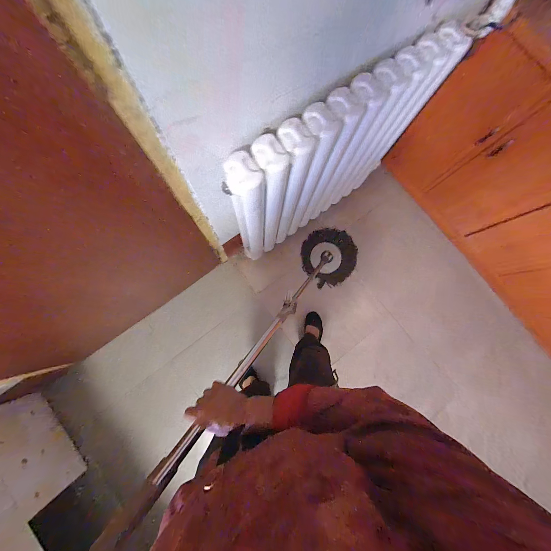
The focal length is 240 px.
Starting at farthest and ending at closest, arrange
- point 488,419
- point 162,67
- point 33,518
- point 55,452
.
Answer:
point 488,419 → point 55,452 → point 33,518 → point 162,67

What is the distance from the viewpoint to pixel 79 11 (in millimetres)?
222

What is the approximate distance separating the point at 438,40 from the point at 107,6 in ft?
2.379

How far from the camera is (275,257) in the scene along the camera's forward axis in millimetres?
1264

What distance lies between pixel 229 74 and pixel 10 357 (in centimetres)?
120.2

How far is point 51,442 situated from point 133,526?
1.058 meters

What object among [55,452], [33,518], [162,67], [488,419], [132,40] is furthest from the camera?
[488,419]

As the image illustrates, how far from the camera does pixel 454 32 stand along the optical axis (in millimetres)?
571

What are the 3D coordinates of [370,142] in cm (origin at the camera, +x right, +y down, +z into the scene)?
(29.7, -41.4, 74.6)

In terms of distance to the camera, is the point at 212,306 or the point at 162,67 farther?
the point at 212,306

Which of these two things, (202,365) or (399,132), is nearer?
(399,132)

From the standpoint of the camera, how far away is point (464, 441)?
1235 mm

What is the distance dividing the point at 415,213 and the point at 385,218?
14.3cm

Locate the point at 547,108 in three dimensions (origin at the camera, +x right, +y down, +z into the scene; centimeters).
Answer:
(91.0, -55.9, 80.1)

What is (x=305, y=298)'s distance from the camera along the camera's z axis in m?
1.236

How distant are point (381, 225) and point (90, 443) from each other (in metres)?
1.791

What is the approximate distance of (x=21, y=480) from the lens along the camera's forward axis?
0.881 meters

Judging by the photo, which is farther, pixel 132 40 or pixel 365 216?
pixel 365 216

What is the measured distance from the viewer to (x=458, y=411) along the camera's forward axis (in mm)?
1242

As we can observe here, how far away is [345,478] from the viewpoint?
31.4cm

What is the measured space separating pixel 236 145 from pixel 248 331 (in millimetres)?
953

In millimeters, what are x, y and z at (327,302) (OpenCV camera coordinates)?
(272, 139, 1249)

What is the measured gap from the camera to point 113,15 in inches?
9.67
